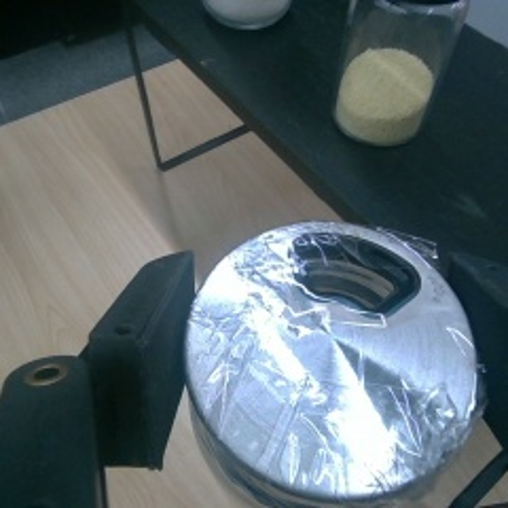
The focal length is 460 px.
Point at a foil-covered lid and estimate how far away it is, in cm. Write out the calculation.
Pixel: (333, 375)
Opposite edges: (187, 366), (474, 357)
Size in pixels = sqrt((474 - 187)^2 + (366 - 357)^2) = 287 px
True size ≈ 5.2 cm
Distance from the camera = focal length * true size / size in pixels = 460 * 5.2 / 287 = 8.3 cm
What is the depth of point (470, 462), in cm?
42.9
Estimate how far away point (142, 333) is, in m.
0.072
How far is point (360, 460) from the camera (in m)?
0.072
